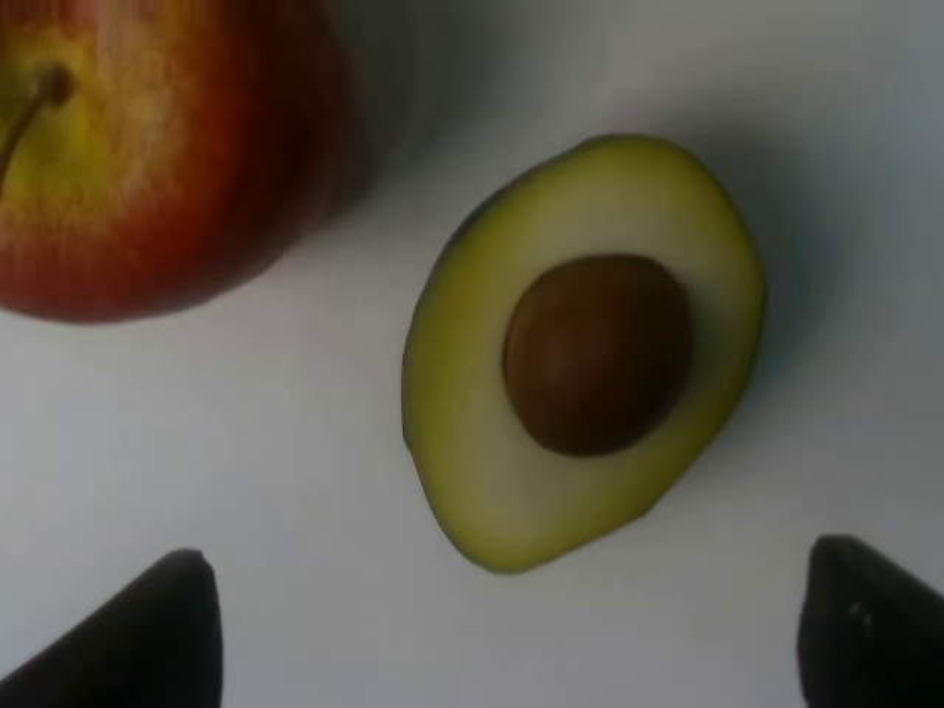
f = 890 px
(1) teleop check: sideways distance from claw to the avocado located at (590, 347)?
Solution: right 1.6 centimeters
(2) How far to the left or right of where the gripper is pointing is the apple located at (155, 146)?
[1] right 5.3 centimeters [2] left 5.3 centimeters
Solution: [2] left 5.3 centimeters
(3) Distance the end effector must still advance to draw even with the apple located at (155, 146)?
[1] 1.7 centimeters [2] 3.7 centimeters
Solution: [2] 3.7 centimeters
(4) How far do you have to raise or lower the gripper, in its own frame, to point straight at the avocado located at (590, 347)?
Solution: up 1.8 centimeters
